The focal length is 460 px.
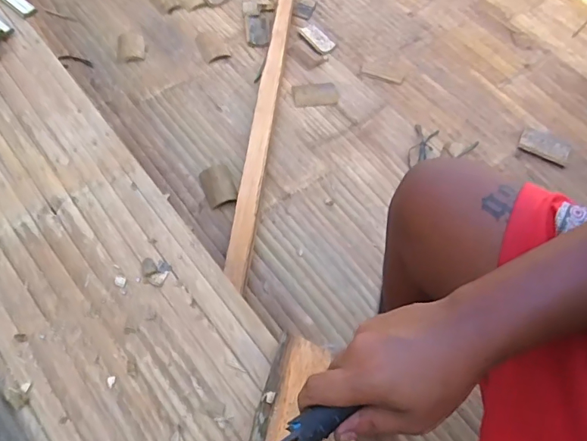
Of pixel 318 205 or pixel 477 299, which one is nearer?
pixel 477 299

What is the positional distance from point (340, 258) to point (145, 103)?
65.4 centimetres

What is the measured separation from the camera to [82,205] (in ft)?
1.758

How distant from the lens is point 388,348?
11.96 inches

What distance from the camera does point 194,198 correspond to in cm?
108.6

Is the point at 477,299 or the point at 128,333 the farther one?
the point at 128,333

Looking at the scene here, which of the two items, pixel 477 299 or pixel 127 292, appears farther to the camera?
pixel 127 292

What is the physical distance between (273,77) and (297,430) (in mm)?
1025

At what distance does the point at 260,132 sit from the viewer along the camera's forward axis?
3.678 feet

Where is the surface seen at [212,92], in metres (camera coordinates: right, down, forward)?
(-0.214, -0.340, 1.222)

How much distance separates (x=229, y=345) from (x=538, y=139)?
42.42 inches

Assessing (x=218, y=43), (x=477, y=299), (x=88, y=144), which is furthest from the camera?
(x=218, y=43)

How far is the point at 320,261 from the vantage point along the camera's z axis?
101.1 cm

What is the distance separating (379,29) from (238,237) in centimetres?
82.0

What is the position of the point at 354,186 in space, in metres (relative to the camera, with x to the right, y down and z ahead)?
(0.149, -0.082, 1.115)

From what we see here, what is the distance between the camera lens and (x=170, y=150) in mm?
1141

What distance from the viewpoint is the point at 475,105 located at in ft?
4.124

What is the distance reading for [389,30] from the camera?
1.388 m

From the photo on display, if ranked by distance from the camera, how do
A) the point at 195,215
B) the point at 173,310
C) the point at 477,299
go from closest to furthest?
the point at 477,299 < the point at 173,310 < the point at 195,215

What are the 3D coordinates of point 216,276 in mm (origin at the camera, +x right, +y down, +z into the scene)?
(-85, 61, 503)

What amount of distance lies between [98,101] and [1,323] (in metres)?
0.886

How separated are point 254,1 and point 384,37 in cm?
41.3

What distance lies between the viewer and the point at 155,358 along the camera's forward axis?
0.460 m
